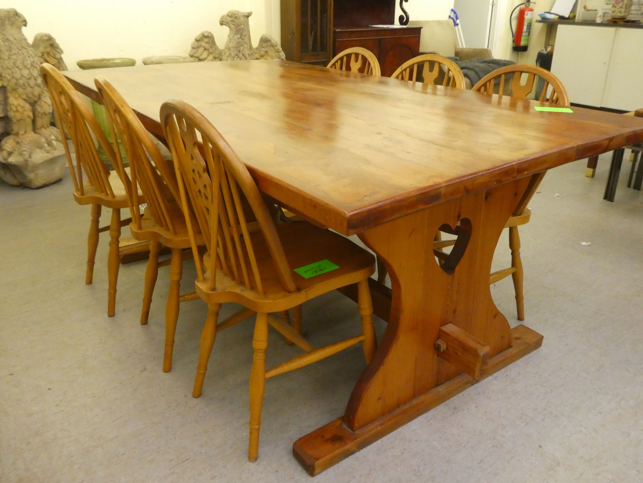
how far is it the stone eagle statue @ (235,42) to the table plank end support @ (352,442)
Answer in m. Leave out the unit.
2.86
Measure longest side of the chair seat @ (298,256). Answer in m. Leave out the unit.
0.41
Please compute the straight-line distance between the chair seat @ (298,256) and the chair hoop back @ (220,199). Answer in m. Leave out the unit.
0.31
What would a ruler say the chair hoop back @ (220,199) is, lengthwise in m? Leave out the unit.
0.46
